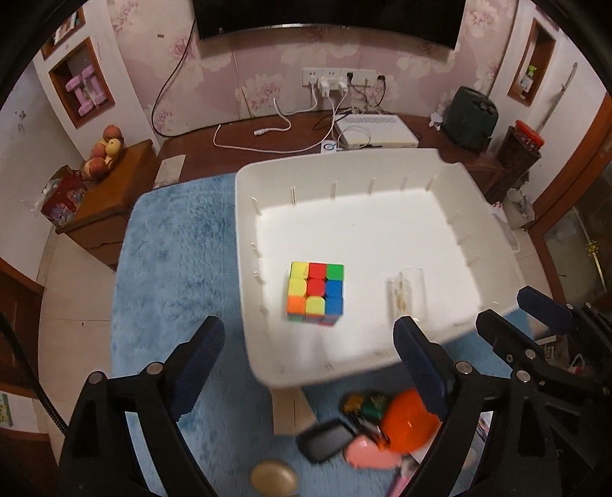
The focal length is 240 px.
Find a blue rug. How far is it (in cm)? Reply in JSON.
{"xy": [177, 273], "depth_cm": 28.8}
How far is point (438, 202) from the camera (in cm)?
33.3
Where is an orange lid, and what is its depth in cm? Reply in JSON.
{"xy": [406, 425], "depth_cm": 16.1}
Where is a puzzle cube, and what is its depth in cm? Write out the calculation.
Position in the image: (315, 299)
Edges: (287, 292), (343, 295)
Size in the image = sqrt((343 - 287)^2 + (295 - 292)^2) = 56 px
True size: about 5.3 cm
Distance from the camera = focal length * true size / size in the image = 240 * 5.3 / 56 = 22.7 cm
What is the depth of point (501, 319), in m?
0.094
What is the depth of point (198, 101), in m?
0.789
